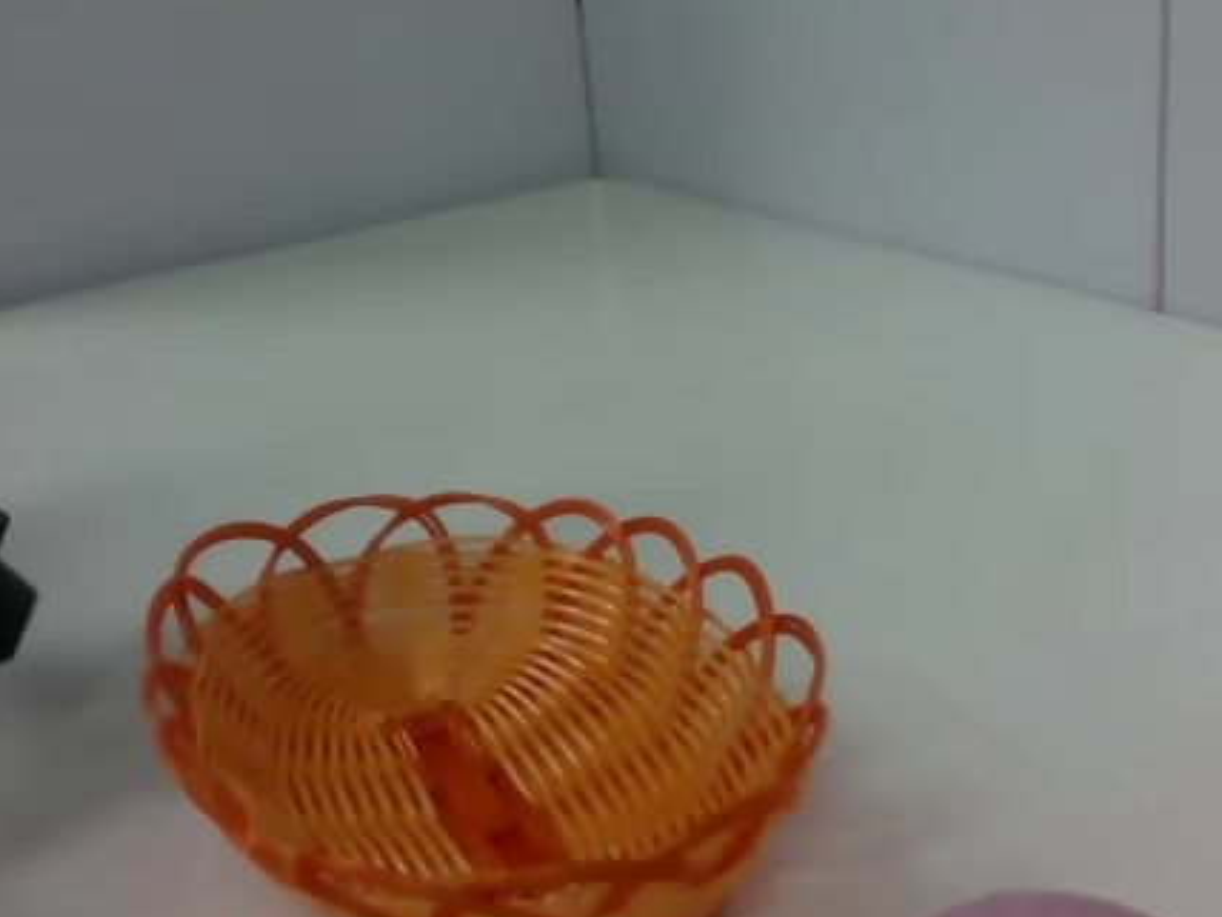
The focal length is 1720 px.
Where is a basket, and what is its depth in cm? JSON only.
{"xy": [312, 715], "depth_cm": 37.7}
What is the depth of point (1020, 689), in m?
0.382
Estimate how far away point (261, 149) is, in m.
0.846
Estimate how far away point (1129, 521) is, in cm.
45.7
